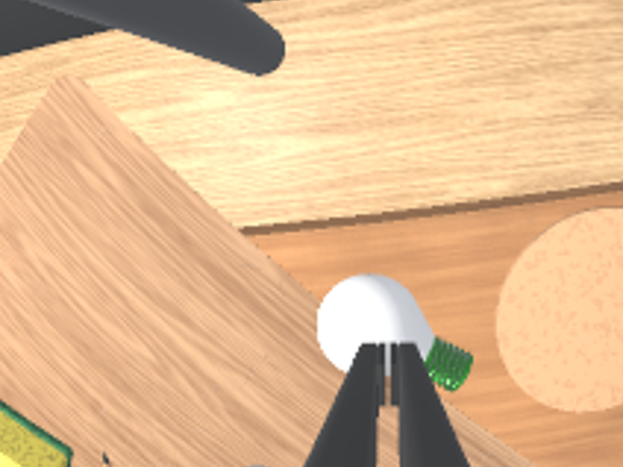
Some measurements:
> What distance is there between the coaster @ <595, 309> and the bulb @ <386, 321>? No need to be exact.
89 mm
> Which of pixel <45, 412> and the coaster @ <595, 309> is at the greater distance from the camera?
Pixel <45, 412>
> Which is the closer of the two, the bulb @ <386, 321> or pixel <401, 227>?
The bulb @ <386, 321>
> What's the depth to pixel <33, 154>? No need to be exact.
230 mm
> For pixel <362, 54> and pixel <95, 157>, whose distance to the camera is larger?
Pixel <362, 54>
